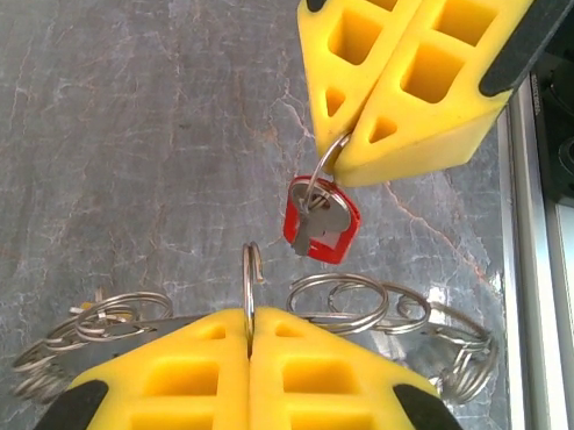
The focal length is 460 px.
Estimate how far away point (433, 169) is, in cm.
11.2
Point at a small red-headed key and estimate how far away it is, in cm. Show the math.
Pixel: (322, 219)
Edges: (286, 210), (357, 230)
Apparent span = √((357 − 286)² + (230 − 210)²) = 74 px
Actual span ≈ 2.0 cm
Distance from the camera = focal length × actual span ÷ apparent span = 460 × 2.0 ÷ 74 = 12.4 cm
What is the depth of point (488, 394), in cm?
24.6
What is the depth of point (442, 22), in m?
0.10
